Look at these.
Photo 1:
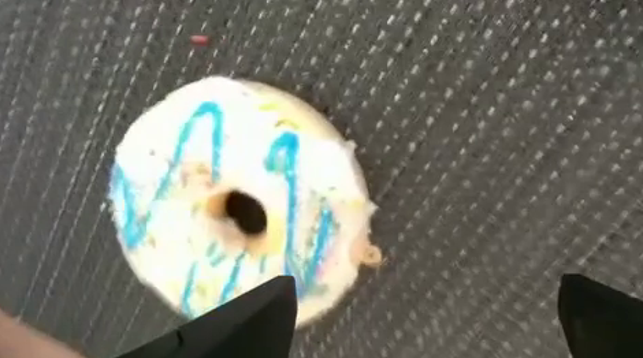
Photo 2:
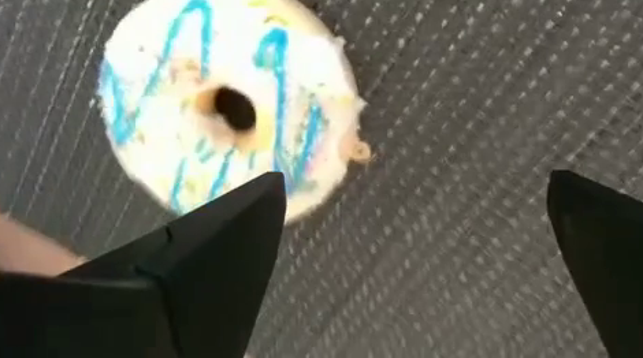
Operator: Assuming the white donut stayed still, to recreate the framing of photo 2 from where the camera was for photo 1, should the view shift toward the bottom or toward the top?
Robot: Toward the bottom
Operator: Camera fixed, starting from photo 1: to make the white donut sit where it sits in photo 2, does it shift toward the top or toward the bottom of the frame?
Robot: Toward the top
